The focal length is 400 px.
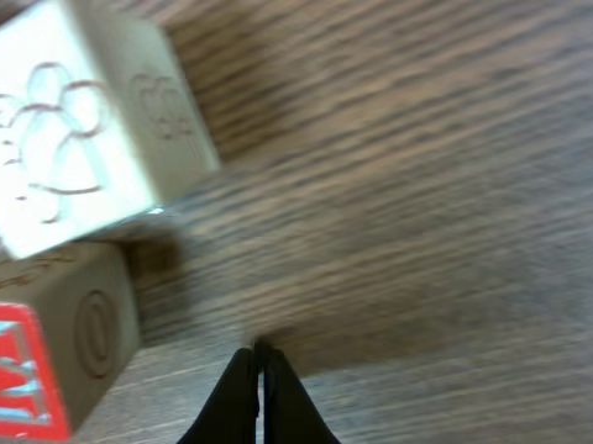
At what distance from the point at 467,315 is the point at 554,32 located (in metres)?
0.06

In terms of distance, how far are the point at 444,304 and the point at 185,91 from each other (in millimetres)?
70

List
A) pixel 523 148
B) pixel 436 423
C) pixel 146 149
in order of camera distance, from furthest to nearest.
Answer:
pixel 436 423
pixel 523 148
pixel 146 149

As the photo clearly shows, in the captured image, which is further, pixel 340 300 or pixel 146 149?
pixel 340 300

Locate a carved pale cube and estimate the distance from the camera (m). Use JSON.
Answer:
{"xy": [54, 123], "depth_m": 0.053}

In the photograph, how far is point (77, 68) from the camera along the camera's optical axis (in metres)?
0.05

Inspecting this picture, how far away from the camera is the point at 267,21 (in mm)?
75

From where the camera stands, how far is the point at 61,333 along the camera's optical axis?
0.07 m

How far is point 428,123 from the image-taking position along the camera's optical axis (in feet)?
0.26

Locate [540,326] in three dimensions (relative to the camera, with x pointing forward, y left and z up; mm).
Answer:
(88, -51, -22)

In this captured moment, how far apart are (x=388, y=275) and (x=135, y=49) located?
0.07m

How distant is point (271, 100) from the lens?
7.9 cm

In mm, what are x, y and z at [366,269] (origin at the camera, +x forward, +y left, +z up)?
(88, -15, -10)

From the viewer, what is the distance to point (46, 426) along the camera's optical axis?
7.1 centimetres

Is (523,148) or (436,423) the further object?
(436,423)

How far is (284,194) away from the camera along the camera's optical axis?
0.278ft

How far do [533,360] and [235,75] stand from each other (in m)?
0.09

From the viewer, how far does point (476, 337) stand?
3.56 inches
